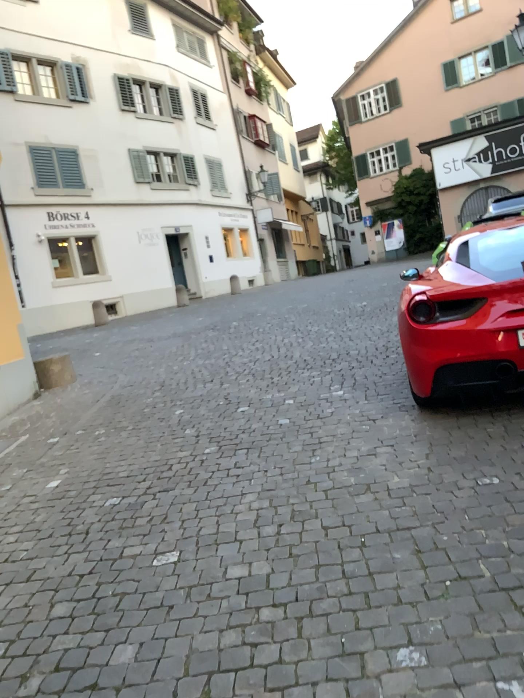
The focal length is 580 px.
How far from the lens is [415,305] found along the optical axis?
391cm

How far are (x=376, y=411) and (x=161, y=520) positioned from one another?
6.21 ft

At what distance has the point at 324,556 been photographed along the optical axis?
2.56 meters

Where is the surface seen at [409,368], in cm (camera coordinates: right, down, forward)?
(103, 18, 403)

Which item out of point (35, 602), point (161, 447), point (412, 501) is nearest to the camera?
point (35, 602)

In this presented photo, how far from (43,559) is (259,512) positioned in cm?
114

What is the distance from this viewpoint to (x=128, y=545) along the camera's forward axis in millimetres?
3014

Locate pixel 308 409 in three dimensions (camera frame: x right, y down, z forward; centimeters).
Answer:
(39, 56, 481)

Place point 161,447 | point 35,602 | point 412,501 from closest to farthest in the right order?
point 35,602, point 412,501, point 161,447

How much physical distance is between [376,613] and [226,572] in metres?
0.73

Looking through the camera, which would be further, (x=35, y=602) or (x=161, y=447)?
(x=161, y=447)

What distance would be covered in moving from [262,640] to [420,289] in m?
2.59

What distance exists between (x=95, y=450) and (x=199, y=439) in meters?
0.91

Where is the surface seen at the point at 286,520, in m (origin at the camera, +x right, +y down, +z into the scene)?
(0.13, 0.91, 2.96)

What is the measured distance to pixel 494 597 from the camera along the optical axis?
2.10 meters

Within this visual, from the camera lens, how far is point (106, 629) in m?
2.33

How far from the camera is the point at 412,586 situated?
88.2 inches

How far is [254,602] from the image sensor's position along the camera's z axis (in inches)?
91.5

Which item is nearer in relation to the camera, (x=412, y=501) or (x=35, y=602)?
(x=35, y=602)

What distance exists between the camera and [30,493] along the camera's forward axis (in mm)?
4035

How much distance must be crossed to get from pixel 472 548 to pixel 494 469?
78cm

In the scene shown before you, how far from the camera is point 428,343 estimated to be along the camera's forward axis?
3.72 meters
